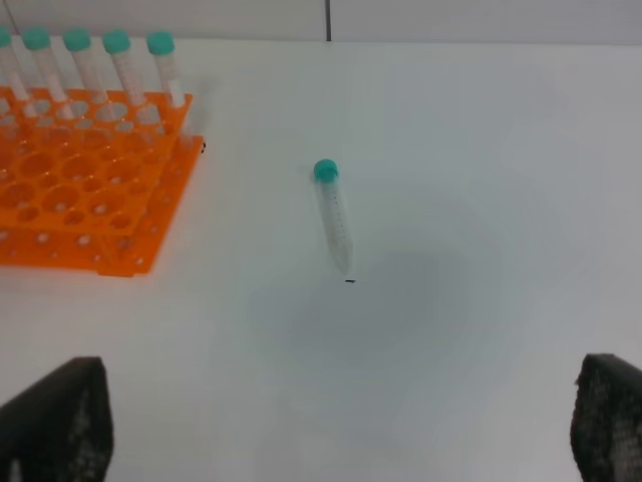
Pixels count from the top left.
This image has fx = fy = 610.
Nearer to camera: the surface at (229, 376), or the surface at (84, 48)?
the surface at (229, 376)
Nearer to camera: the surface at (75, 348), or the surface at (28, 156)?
the surface at (75, 348)
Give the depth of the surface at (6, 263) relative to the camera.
48.9 cm
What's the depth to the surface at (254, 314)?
45.5 cm
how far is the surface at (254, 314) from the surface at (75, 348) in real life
12.8 cm
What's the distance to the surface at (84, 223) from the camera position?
45.3 cm
